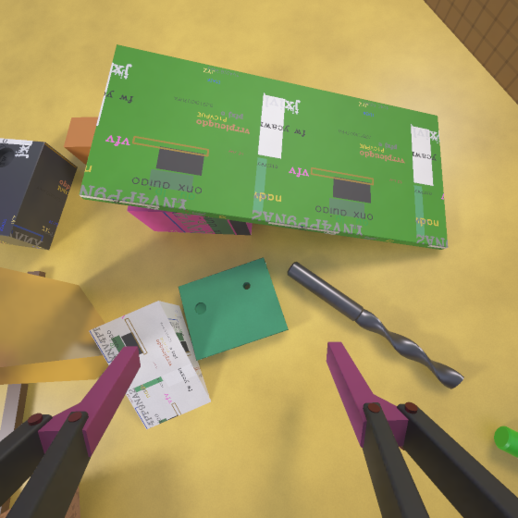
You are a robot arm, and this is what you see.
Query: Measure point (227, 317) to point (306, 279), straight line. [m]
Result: approximately 0.064 meters
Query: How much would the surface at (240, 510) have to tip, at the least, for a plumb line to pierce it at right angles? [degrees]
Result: approximately 0°
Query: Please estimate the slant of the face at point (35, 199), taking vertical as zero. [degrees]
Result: approximately 0°
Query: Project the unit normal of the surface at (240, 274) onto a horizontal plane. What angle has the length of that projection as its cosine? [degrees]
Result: approximately 90°
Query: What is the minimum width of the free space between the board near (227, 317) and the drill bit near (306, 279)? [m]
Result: approximately 0.012 meters
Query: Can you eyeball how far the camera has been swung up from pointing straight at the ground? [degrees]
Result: approximately 16°
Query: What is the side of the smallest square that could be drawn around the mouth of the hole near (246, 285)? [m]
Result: approximately 0.006 meters
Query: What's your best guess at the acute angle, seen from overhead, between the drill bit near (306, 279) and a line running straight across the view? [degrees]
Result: approximately 37°
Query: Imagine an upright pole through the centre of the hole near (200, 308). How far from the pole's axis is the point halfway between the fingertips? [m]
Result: approximately 0.045 meters
